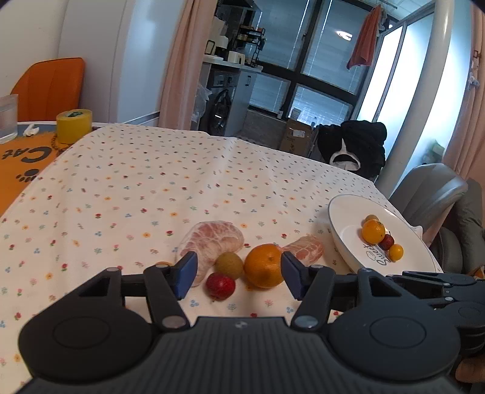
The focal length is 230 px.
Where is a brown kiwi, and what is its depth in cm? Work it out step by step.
Location: (229, 266)
Opposite edges: (216, 258), (243, 270)
Size in pixels = sqrt((243 - 216)**2 + (270 - 258)**2) = 30 px
Actual size ~ 2.6 cm
Distance = focal length * actual size / size in pixels = 230 * 2.6 / 30 = 19.9 cm
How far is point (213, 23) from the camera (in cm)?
121.3
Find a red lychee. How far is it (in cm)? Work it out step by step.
Location: (220, 285)
Opposite edges: (206, 280), (232, 294)
Size in pixels = sqrt((232 - 206)**2 + (294 - 280)**2) = 30 px
Actual size ~ 2.5 cm
Distance = focal length * actual size / size in pixels = 230 * 2.5 / 30 = 19.2 cm
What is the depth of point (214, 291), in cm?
17.6
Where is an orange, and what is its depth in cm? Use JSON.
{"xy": [264, 270], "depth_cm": 18.9}
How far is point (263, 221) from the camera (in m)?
0.289
